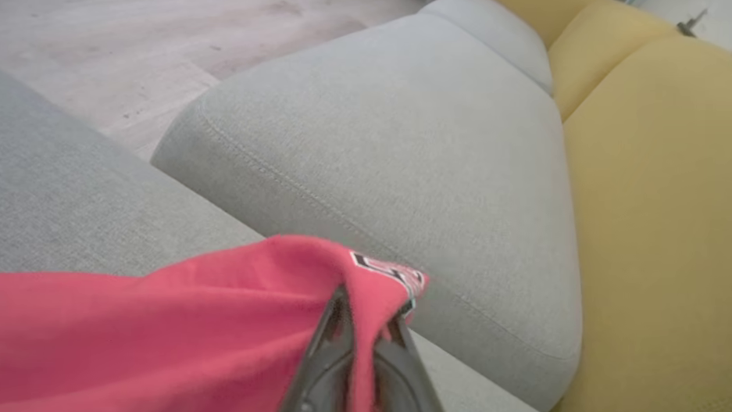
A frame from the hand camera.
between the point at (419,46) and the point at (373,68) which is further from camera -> the point at (419,46)
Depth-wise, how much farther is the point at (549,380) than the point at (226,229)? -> 15.0 centimeters
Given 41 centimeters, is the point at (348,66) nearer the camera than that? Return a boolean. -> false
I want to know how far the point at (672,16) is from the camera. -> 187.5 centimeters
